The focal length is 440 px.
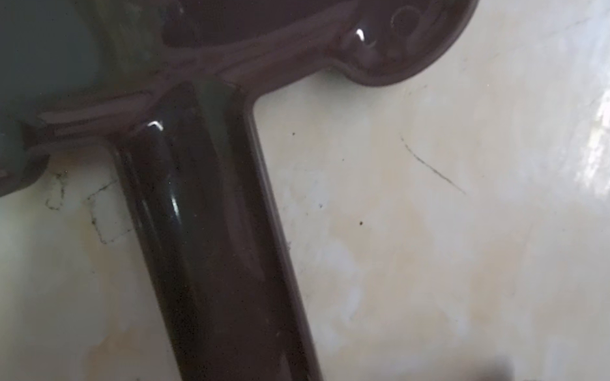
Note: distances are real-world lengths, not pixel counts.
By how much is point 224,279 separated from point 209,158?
0.027m

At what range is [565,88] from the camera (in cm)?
8.9

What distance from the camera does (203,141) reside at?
0.327 ft

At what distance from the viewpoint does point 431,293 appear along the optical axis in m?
0.101

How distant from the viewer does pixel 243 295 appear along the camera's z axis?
4.20 inches

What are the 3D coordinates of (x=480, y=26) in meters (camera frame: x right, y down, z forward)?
(0.038, -0.033, 0.090)

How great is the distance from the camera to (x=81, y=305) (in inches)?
4.70

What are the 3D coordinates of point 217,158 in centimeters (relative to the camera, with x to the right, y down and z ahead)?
(-1.9, -0.7, 10.0)

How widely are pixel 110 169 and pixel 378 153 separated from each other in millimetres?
66

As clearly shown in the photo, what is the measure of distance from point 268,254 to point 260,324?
0.054 ft

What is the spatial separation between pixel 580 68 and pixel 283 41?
0.063 metres

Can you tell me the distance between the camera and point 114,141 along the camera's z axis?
101 millimetres

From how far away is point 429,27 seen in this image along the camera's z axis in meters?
0.086

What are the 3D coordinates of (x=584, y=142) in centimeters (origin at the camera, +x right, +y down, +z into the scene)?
(6.0, -1.0, 9.0)

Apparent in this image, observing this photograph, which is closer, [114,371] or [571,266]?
[571,266]

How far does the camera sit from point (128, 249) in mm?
114

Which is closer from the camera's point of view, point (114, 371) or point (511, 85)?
point (511, 85)

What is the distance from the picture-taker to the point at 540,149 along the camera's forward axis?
92 millimetres

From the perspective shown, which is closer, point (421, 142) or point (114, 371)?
point (421, 142)

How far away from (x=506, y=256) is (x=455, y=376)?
30 millimetres

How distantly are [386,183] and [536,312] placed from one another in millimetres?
44
